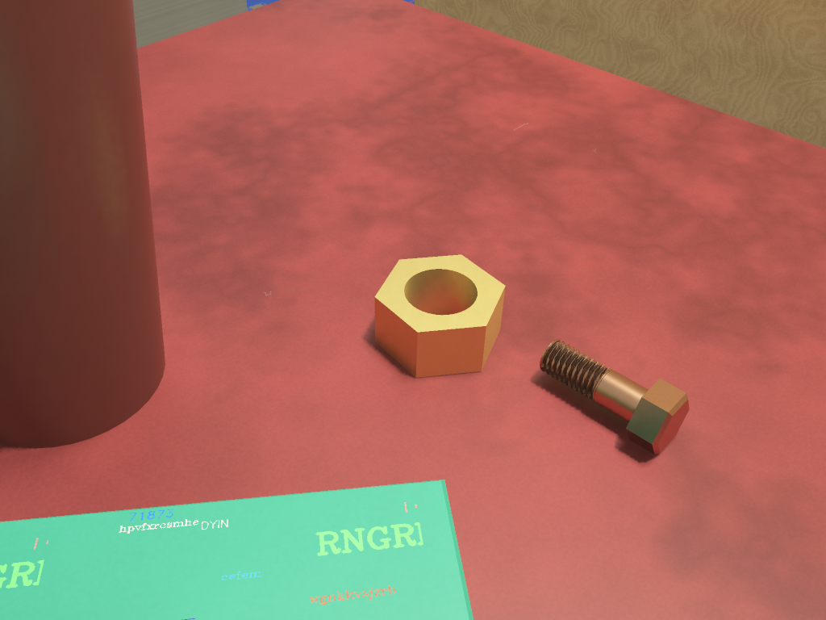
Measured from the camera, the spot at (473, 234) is 284 millimeters away.
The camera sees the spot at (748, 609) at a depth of 180 millimeters.
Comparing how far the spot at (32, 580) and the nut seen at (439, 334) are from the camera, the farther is the nut seen at (439, 334).
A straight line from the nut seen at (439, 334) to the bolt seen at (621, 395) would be 49 millimeters long.
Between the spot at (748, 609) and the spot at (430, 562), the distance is 86 millimeters.
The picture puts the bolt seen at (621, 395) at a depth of 212 millimeters.
